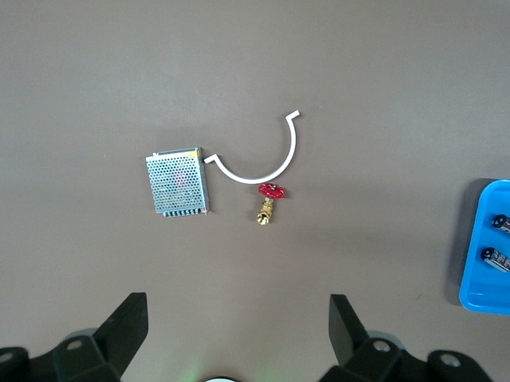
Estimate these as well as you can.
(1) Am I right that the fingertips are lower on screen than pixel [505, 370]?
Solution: no
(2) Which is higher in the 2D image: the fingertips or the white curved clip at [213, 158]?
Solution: the white curved clip at [213, 158]
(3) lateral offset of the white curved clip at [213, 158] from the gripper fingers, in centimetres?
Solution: 7.5 left
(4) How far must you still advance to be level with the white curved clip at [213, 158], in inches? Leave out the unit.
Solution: 17.1
